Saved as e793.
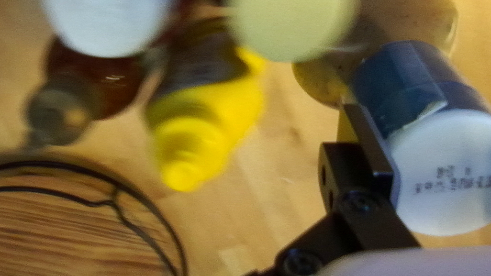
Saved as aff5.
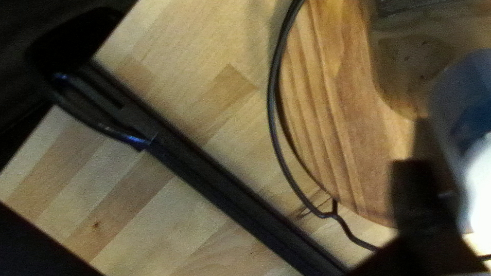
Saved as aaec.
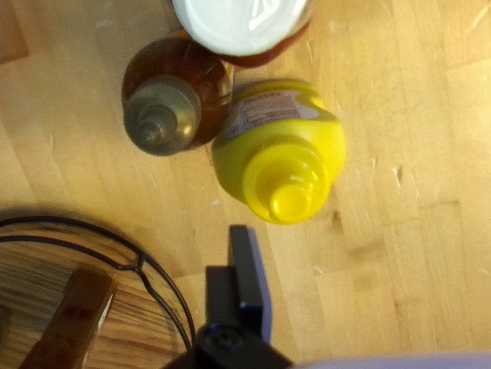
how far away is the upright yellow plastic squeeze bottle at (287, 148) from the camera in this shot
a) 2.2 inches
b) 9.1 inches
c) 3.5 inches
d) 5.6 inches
b) 9.1 inches
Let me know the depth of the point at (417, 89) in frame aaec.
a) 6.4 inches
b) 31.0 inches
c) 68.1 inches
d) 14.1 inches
d) 14.1 inches
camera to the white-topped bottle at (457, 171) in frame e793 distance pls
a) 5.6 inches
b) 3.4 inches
a) 5.6 inches
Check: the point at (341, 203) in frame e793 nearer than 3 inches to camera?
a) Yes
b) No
b) No
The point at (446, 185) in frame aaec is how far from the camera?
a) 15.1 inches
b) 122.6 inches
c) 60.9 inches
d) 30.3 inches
a) 15.1 inches
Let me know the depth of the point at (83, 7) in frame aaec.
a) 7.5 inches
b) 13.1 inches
b) 13.1 inches
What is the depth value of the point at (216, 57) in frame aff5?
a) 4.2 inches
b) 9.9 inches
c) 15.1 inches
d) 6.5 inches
c) 15.1 inches
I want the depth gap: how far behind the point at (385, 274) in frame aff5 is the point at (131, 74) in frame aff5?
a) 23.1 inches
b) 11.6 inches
b) 11.6 inches
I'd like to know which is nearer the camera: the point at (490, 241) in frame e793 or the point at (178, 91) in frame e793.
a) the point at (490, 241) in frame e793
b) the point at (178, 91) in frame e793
b) the point at (178, 91) in frame e793
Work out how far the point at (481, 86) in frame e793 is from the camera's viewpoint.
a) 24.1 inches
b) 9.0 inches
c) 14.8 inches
c) 14.8 inches
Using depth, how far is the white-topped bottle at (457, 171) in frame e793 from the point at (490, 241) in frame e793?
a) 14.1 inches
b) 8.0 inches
a) 14.1 inches
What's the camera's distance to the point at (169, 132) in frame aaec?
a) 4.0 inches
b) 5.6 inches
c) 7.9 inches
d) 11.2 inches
c) 7.9 inches
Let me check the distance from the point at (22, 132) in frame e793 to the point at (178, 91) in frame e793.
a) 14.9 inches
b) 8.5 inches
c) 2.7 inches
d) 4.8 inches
b) 8.5 inches
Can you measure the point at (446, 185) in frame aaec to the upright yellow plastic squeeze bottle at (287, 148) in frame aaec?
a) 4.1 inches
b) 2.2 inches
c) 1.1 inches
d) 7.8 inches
d) 7.8 inches
